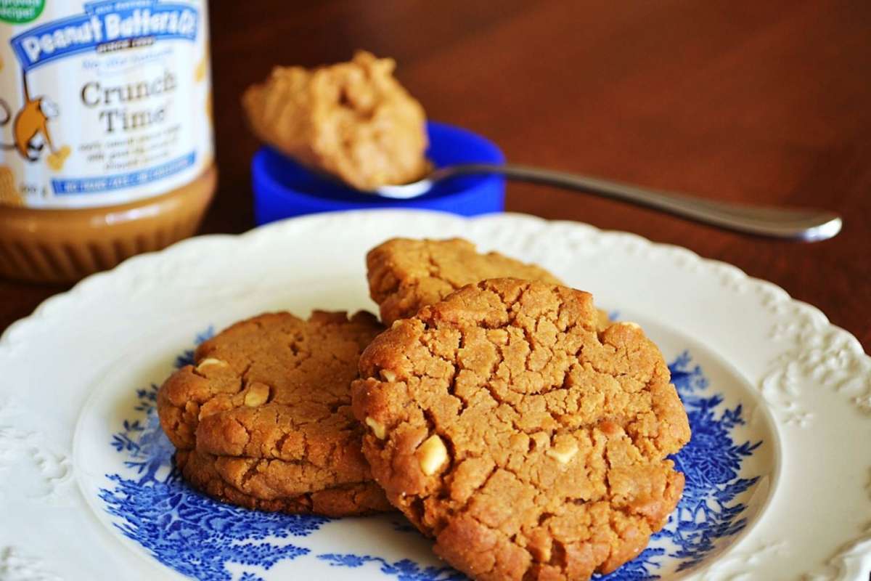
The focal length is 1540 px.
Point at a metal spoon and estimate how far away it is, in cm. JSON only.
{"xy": [648, 199], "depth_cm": 45.3}
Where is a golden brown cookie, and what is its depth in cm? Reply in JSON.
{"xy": [274, 414], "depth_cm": 34.9}
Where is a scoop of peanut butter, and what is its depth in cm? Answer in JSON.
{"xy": [343, 121], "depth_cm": 46.9}
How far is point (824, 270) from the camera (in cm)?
45.6
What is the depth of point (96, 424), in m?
0.37
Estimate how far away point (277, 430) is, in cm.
34.5
